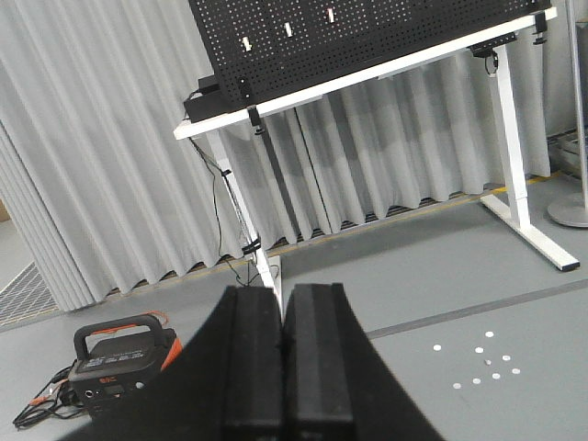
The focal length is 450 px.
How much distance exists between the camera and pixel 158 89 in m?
2.078

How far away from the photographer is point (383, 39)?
4.323 ft

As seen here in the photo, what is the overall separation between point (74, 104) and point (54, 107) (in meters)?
0.118

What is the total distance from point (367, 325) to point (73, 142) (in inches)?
62.13

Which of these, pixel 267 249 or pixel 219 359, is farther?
pixel 267 249

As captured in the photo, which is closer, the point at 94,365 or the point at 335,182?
the point at 94,365

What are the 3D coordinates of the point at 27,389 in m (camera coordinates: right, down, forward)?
(-1.040, 0.767, 1.848)

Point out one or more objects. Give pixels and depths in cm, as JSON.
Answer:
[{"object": "table", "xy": [367, 73], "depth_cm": 132.4}]

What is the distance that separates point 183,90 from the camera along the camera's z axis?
2.079 meters

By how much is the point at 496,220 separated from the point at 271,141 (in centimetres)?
103.8

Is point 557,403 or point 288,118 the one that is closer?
point 557,403

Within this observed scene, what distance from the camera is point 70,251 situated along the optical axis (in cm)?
225.6

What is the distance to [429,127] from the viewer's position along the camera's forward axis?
206.6 centimetres

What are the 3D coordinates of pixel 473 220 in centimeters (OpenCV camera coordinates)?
(84.1, 8.6, 200.3)

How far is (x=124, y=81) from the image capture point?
202.6 centimetres

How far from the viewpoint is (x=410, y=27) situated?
130.9 centimetres

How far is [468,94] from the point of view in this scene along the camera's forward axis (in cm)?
202.5

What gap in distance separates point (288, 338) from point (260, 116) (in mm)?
1308
